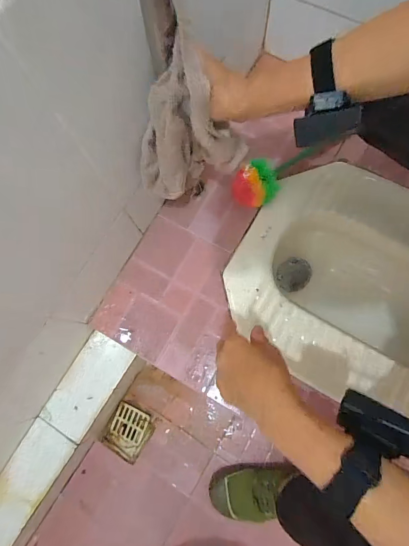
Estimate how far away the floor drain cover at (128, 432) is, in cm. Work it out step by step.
Opposite edges: (141, 409), (115, 453)
True span: about 11.9 cm
Apparent span = sqrt((141 - 115)^2 + (453 - 409)^2) = 51 px
Focal length: about 320 px
Depth = focal length * true span / apparent span = 320 * 11.9 / 51 = 74.7 cm
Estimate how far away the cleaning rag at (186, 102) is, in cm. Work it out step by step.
Opposite edges: (175, 28), (244, 157)
True span: about 19.0 cm
Apparent span = sqrt((244 - 175)^2 + (157 - 28)^2) = 146 px
Depth = focal length * true span / apparent span = 320 * 19.0 / 146 = 41.6 cm
